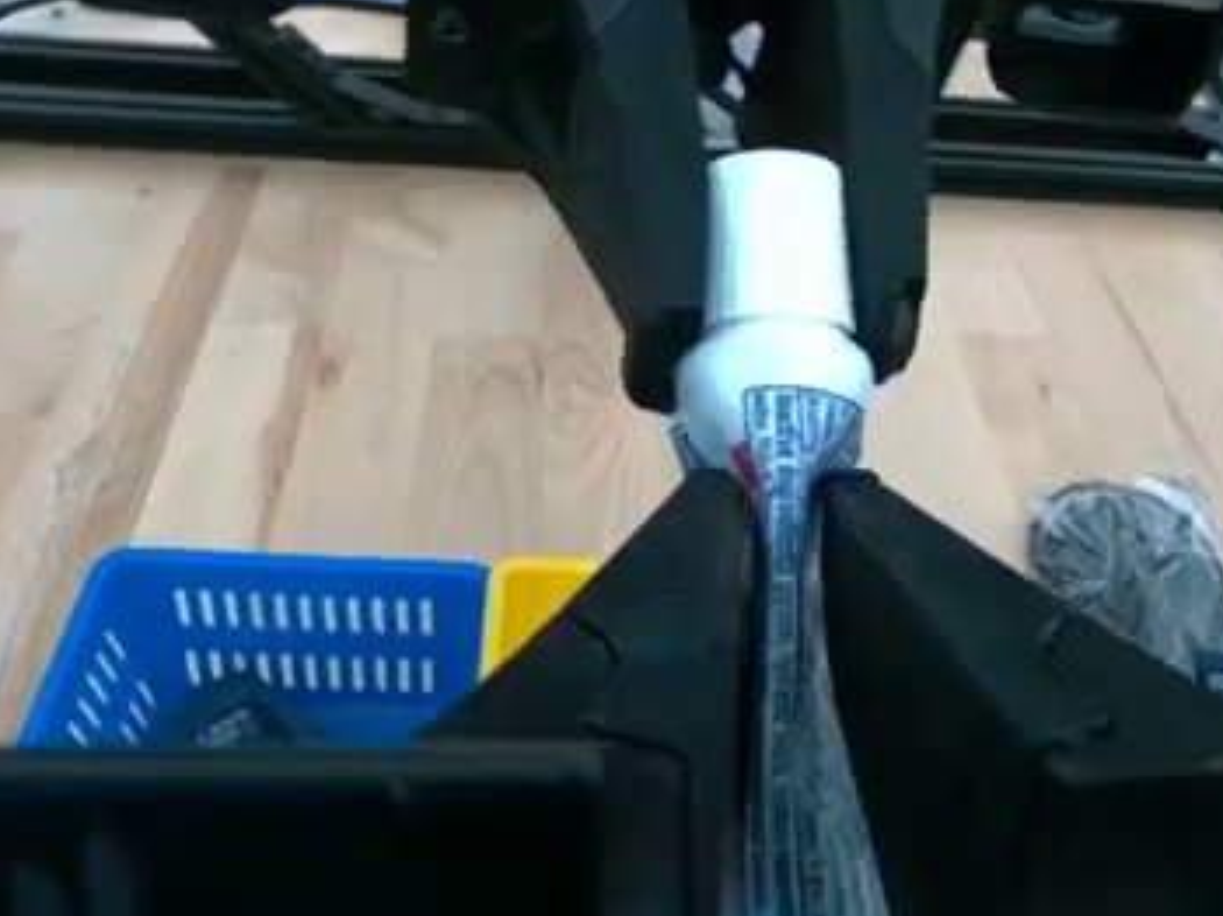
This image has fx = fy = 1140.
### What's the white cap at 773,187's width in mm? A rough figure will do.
13 mm.

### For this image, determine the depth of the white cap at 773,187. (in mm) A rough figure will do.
113 mm.

